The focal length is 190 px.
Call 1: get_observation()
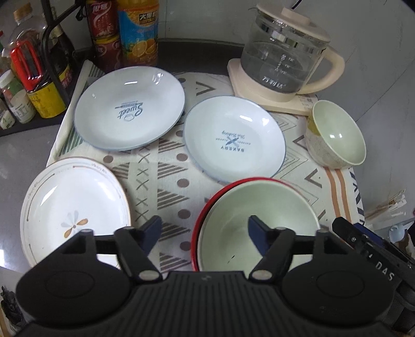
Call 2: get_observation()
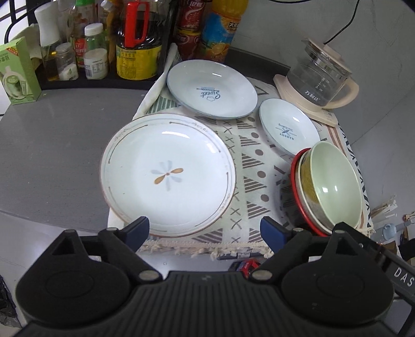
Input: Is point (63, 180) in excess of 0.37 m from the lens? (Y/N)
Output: N
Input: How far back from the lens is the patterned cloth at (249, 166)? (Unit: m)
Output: 0.343
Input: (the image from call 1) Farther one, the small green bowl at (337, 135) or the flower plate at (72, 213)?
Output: small green bowl
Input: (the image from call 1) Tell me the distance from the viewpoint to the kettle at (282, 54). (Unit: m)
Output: 0.259
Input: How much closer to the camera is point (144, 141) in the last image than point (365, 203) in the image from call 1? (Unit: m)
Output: 0.453
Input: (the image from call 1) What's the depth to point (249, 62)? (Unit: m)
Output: 0.320
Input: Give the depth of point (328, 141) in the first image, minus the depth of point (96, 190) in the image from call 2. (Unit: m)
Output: 0.108
